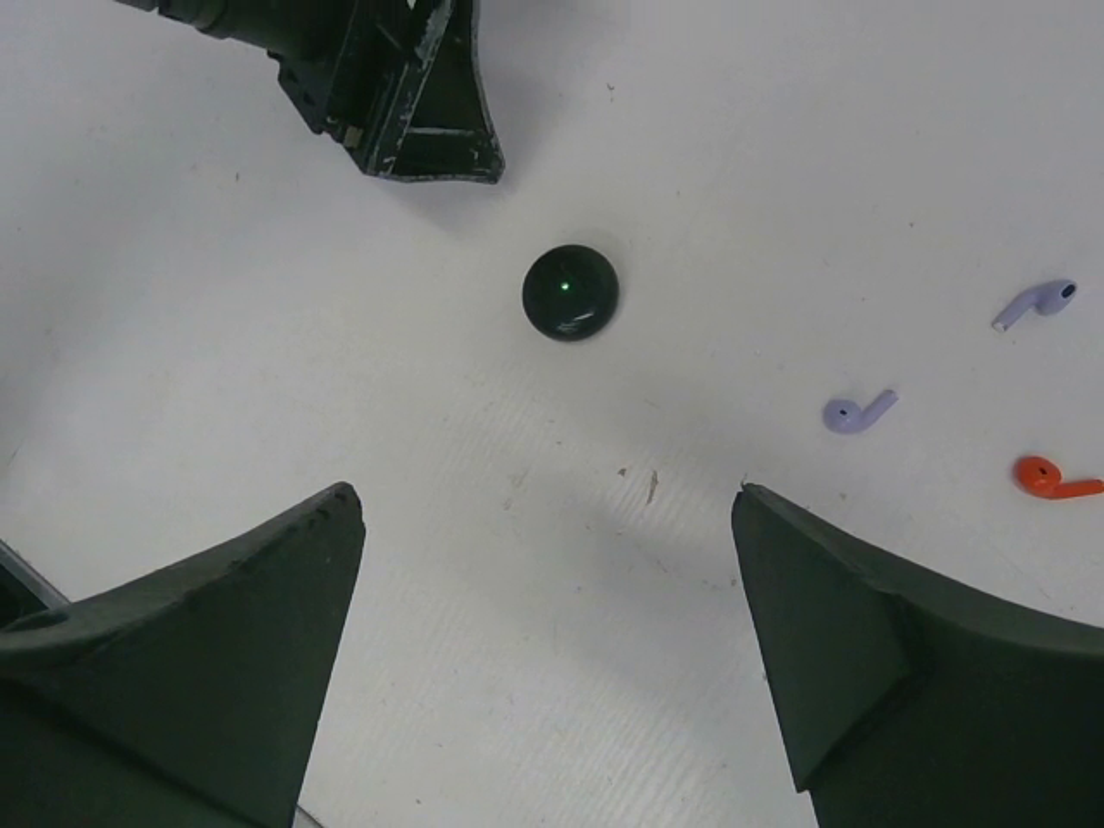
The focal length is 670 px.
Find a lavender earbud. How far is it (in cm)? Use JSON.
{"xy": [846, 418], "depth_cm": 30.0}
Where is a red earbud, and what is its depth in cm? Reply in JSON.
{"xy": [1041, 478], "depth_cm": 27.7}
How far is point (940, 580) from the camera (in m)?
0.090
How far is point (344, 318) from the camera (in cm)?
38.0
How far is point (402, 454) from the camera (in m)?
0.358
